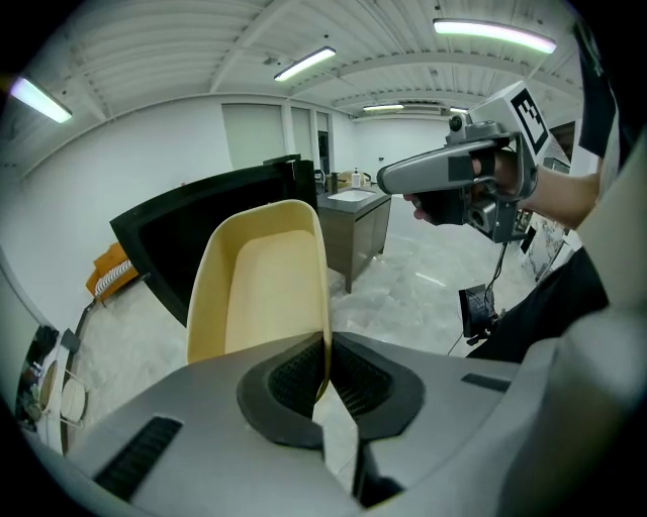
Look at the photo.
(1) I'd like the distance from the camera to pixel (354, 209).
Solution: about 0.95 metres
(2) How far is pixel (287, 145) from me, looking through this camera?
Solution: about 3.39 metres
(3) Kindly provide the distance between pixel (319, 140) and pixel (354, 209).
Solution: about 4.67 metres
